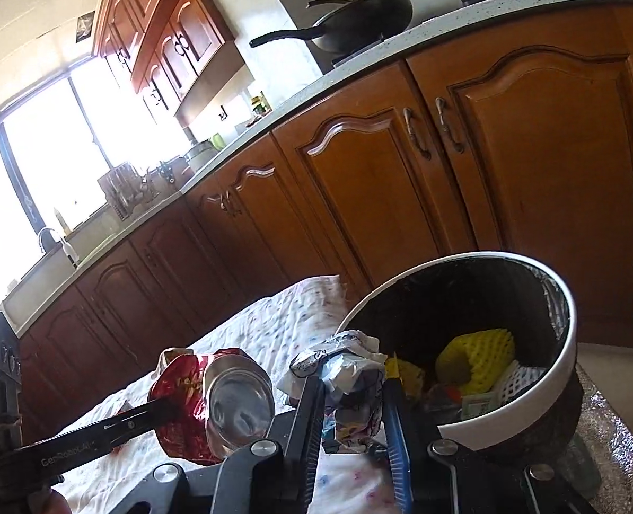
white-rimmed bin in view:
yes
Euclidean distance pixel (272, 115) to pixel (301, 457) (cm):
80.3
